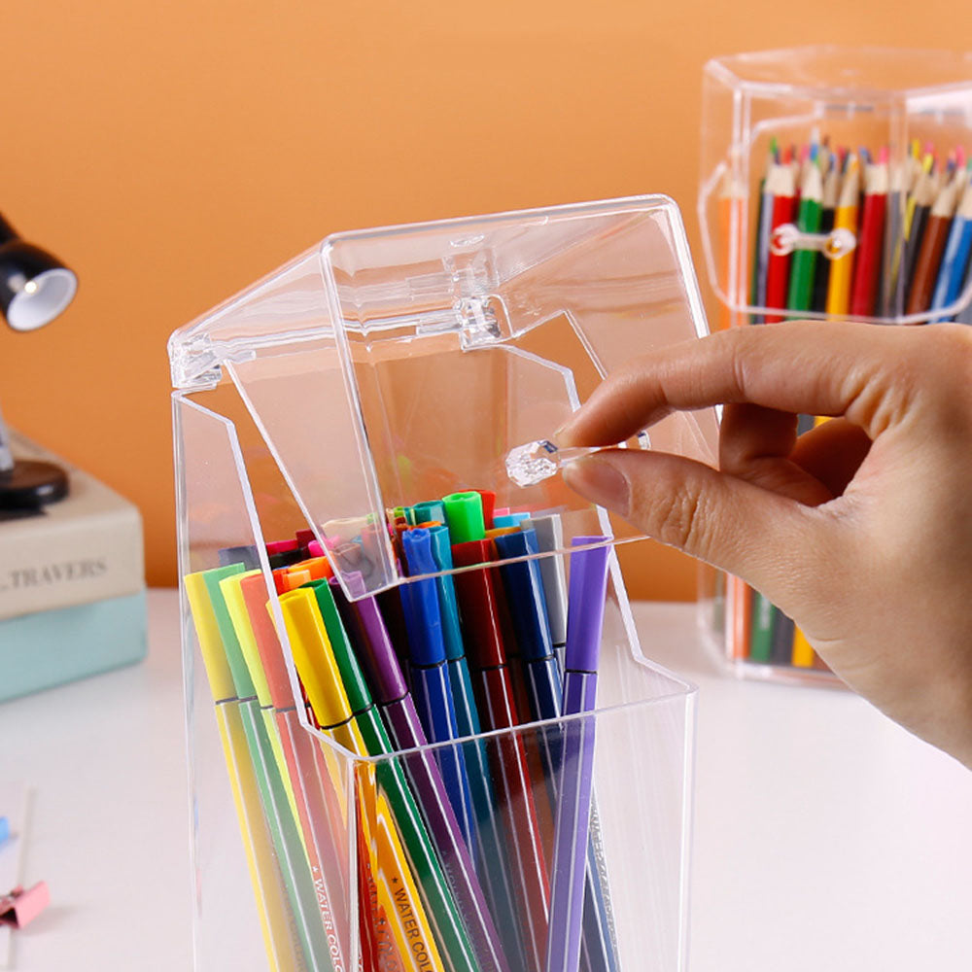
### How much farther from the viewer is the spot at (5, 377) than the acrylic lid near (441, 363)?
About 15.0 inches.

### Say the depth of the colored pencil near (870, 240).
About 29.1 inches.

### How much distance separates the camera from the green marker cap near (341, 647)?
About 18.2 inches.

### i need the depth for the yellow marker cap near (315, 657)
About 18.1 inches.

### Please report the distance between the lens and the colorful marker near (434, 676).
About 18.6 inches.

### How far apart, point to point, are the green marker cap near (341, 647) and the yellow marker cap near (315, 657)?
About 0.3 inches.

